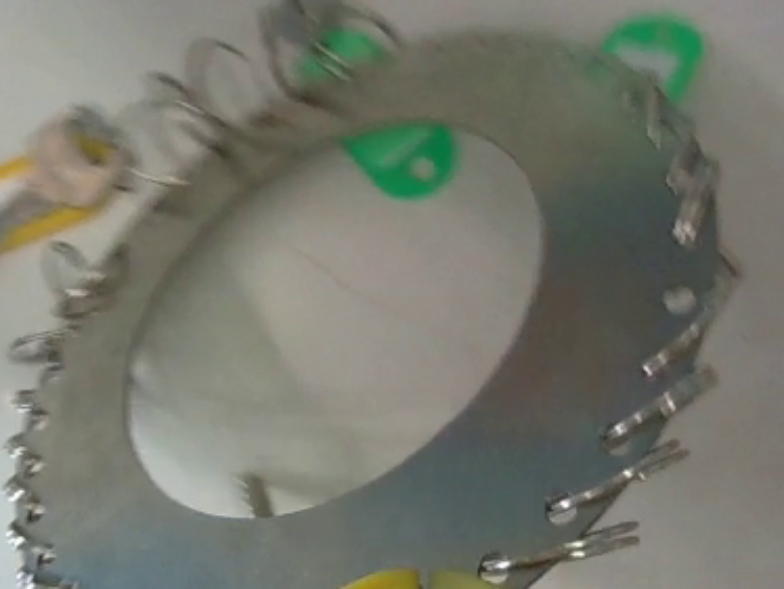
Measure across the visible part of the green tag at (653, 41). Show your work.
True span ≈ 2.0 cm
Edge pixels: (628, 22), (695, 72)
Apparent span = √((695 - 628)² + (72 - 22)²) = 84 px
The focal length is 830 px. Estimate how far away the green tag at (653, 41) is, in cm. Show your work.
Distance = focal length × true span / apparent span = 830 × 2.0 / 84 = 19.8 cm
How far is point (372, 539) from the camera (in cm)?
11.5
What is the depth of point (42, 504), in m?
0.16
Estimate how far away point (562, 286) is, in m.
0.12
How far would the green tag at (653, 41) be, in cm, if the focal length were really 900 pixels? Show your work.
Distance = focal length × true span / apparent span = 900 × 2.0 / 84 = 21.4 cm
